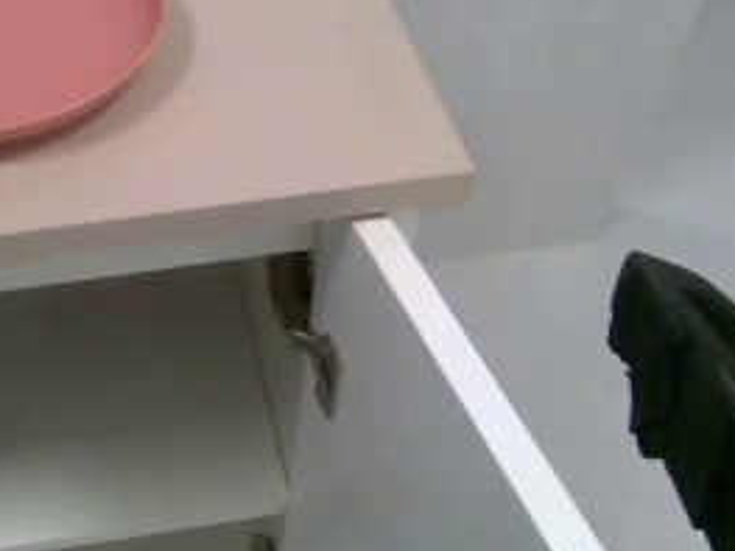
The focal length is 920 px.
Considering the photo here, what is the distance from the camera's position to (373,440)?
44.0 cm

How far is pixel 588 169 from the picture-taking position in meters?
1.404

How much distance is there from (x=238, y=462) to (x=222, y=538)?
0.260m

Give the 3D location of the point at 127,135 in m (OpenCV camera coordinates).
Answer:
(-0.103, -0.060, 0.380)

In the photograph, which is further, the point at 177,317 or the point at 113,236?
the point at 177,317

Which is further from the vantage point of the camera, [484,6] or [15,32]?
[484,6]

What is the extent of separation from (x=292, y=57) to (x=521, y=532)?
0.764 feet

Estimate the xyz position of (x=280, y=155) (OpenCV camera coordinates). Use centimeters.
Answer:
(-3.8, -5.0, 38.1)

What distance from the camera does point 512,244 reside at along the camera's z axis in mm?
1453

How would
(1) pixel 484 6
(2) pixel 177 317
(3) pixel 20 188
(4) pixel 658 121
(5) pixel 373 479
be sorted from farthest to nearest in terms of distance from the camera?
1. (4) pixel 658 121
2. (1) pixel 484 6
3. (2) pixel 177 317
4. (5) pixel 373 479
5. (3) pixel 20 188

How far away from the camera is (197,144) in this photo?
0.381 meters

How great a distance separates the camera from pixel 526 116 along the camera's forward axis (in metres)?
1.272

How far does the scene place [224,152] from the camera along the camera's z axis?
1.243 ft

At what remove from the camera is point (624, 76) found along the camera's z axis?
50.04 inches

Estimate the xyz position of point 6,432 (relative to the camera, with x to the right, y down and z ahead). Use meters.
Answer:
(-0.283, 0.123, 0.677)

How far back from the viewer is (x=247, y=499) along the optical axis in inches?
26.20

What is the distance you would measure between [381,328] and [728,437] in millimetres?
291

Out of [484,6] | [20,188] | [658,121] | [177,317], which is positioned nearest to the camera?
[20,188]

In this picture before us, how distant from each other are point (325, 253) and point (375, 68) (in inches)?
3.46

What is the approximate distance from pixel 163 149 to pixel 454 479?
0.179 meters

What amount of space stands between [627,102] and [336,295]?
0.982 metres

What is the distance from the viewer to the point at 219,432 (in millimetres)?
697

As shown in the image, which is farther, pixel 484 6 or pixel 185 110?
pixel 484 6
